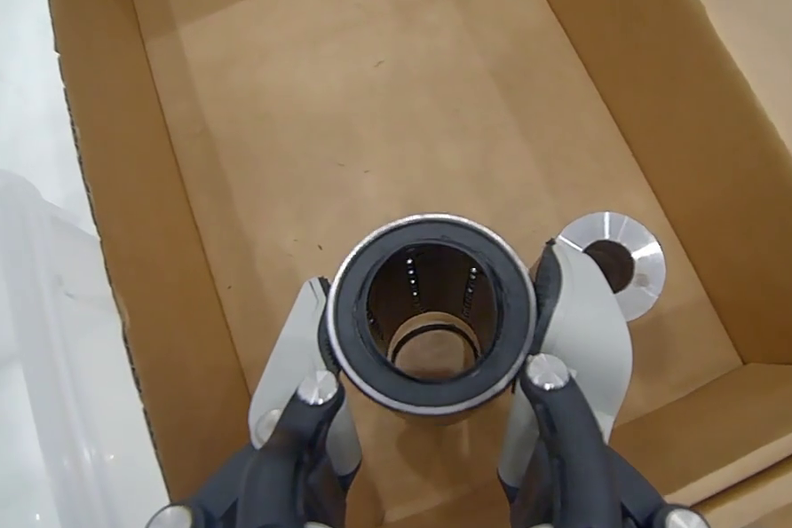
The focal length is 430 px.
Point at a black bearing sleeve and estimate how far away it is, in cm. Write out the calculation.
Pixel: (515, 311)
Endpoints: (390, 408), (473, 222)
Apparent size = √((473 − 390)² + (408 − 222)²) = 204 px
Physical size ≈ 5.2 cm
Distance = focal length × physical size / apparent size = 430 × 5.2 / 204 = 11.0 cm
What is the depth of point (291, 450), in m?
0.076
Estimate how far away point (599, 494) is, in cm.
6.7
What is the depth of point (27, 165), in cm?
21.0
